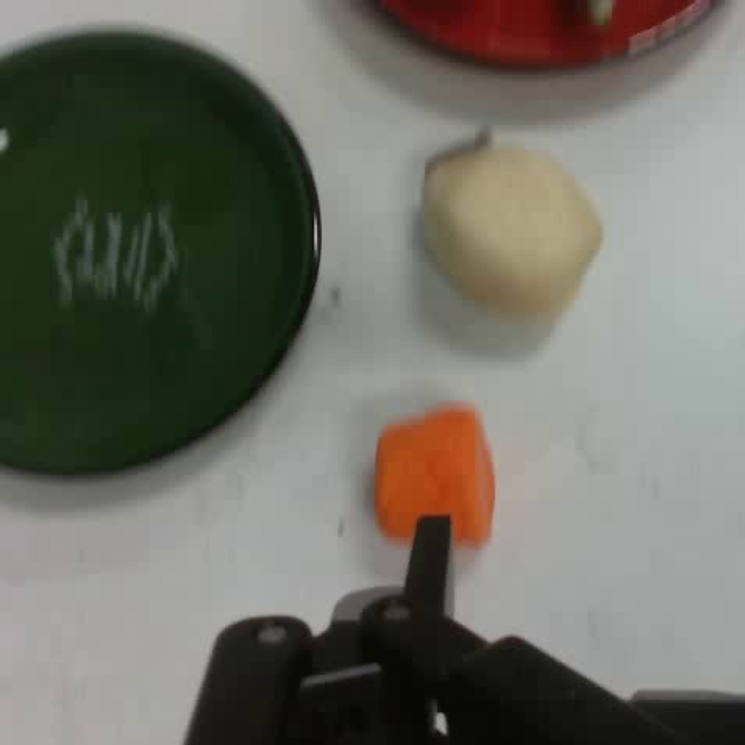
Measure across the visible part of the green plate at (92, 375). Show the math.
Actual size: about 20.6 cm
Opposite edges: (160, 36), (160, 456)
Apparent size = 456 - 36 = 420 px
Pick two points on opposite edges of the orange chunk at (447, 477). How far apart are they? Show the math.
Actual size: about 5.5 cm
Opposite edges: (374, 477), (494, 477)
Apparent size = 494 - 374 = 120 px
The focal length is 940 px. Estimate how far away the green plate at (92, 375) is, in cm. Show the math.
Distance = focal length * actual size / apparent size = 940 * 20.6 / 420 = 46.1 cm
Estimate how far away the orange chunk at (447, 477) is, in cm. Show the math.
Distance = focal length * actual size / apparent size = 940 * 5.5 / 120 = 43.1 cm
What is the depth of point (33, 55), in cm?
46.7
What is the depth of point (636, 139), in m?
0.496
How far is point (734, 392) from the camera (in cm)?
47.0
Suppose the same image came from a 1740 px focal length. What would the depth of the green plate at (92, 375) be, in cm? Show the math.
Distance = focal length * actual size / apparent size = 1740 * 20.6 / 420 = 85.3 cm
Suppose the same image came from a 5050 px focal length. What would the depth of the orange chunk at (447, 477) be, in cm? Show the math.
Distance = focal length * actual size / apparent size = 5050 * 5.5 / 120 = 231.5 cm
